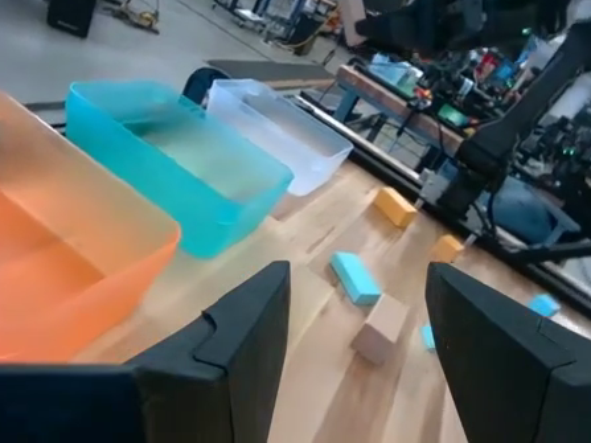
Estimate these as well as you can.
Query: Find the gripper displacement, left-right and up-down in the camera view, that aligns it with the tan block at pixel column 374, row 341. (Unit: millimetres) Roughly is fine. Use a full sentence.
Result: The horizontal and vertical correction to target the tan block at pixel column 374, row 341 is 29 mm right and 169 mm down.
Query: How big is the gap between the gripper tips and the teal block at pixel column 352, row 271 (millimetres)? Roughly is fine. Use a full sentence.
Result: Measured from the fingertips, the teal block at pixel column 352, row 271 is 333 mm away.
Query: Give me the fingertip distance to the orange tray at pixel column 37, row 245. (Unit: millimetres) Roughly is fine. Use a full sentence.
Result: The Euclidean distance from the gripper fingertips to the orange tray is 273 mm.
Query: Depth reading at the tan block at pixel column 374, row 341 (millimetres)? Roughly is fine. Use a full sentence.
Result: Looking through the camera, the tan block at pixel column 374, row 341 is about 355 mm away.
